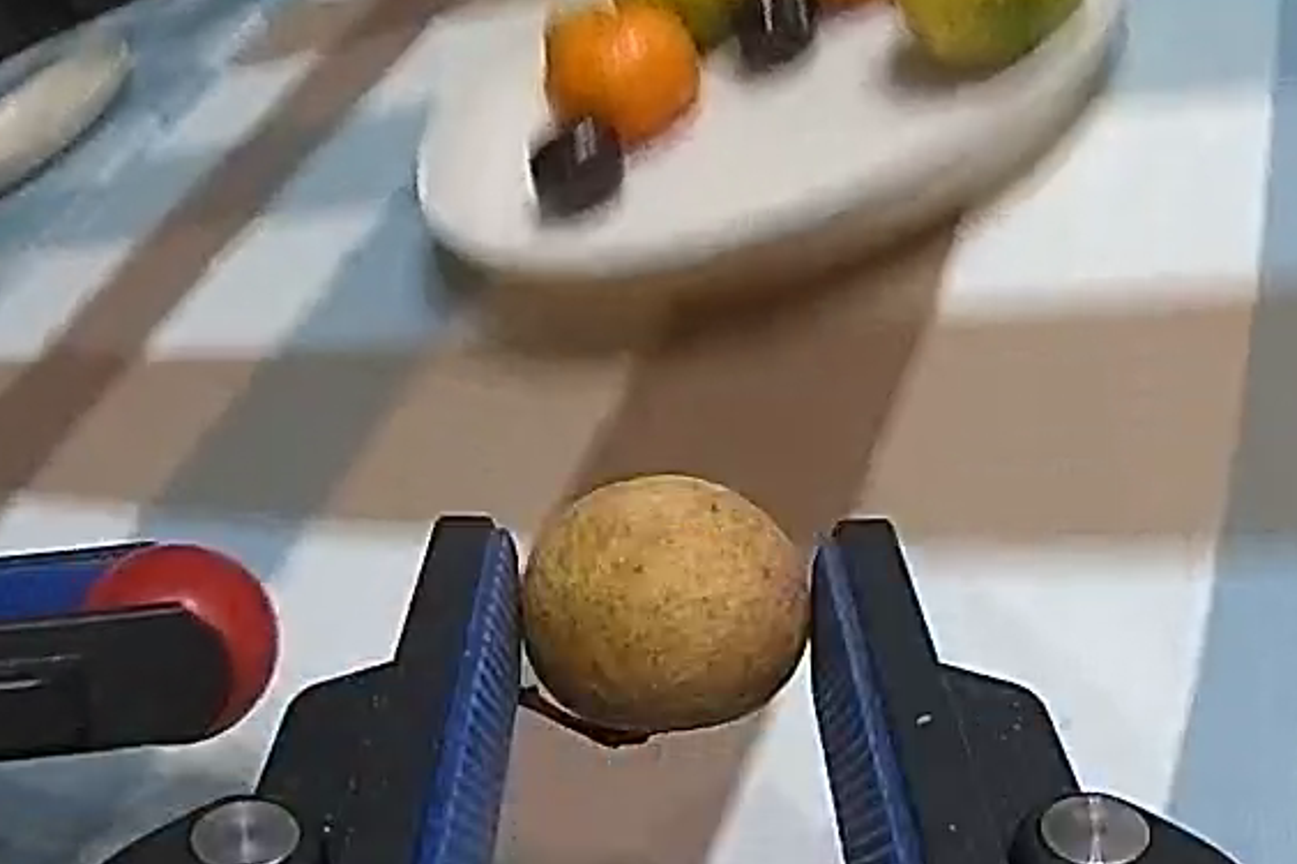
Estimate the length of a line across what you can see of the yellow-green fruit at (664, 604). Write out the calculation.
Actual size ≈ 2.3 cm
Edges: (664, 475), (664, 731)
Size in pixels = 731 - 475 = 256 px
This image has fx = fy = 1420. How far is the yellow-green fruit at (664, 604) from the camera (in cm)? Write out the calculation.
Distance from the camera = focal length · actual size / size in pixels = 1420 · 2.3 / 256 = 12.8 cm
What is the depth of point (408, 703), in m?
0.094
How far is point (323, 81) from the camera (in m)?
0.565
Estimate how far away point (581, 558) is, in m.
0.121
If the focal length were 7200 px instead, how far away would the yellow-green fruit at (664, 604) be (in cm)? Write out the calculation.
Distance from the camera = focal length · actual size / size in pixels = 7200 · 2.3 / 256 = 64.7 cm
